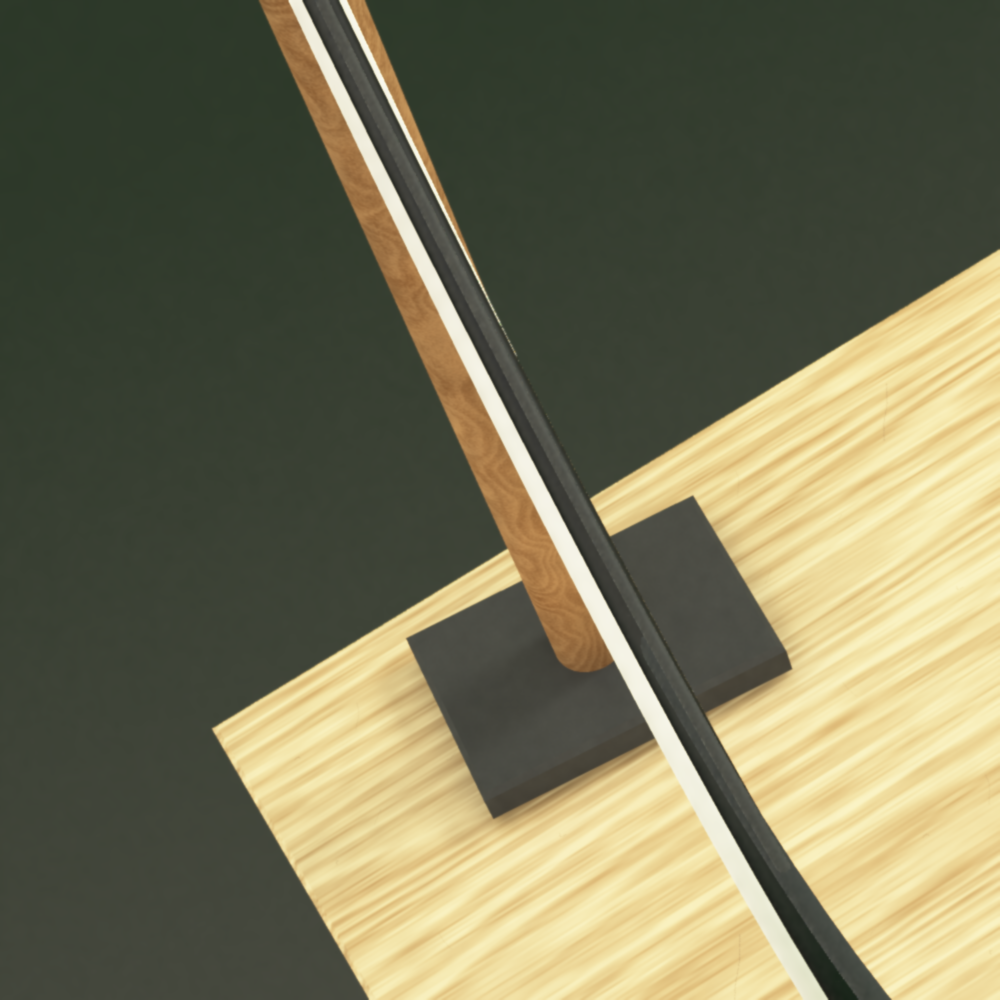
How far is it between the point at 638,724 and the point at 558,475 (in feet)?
0.918

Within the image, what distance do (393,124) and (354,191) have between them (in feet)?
0.251

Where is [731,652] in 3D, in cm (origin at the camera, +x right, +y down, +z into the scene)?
(7.6, 5.0, 93.6)

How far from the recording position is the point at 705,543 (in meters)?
0.965

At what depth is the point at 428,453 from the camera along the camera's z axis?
6.852 ft

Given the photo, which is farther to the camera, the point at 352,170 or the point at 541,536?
the point at 541,536

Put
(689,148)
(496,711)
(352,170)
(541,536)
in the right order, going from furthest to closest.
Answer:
(689,148) > (496,711) > (541,536) > (352,170)

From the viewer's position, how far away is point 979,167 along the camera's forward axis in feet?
6.927

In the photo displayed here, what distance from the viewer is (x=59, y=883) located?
6.389ft

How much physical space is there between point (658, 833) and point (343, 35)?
33.0 cm

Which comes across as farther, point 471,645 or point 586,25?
point 586,25

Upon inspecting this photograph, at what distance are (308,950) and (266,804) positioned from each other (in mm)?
916

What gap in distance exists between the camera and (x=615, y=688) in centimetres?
94.0

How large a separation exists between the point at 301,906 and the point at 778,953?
4.152 ft

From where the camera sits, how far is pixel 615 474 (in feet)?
6.662

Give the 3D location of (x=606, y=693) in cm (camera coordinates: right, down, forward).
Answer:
(3.5, 6.3, 94.0)

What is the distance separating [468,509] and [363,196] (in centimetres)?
128.2

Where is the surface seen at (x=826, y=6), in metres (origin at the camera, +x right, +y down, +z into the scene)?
(0.256, -0.388, 2.254)

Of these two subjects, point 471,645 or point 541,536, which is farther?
point 471,645

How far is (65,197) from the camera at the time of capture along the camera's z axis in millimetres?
2358

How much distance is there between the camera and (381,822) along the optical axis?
0.951 m

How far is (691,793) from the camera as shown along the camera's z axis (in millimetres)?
689

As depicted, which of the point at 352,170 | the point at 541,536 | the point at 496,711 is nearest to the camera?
the point at 352,170
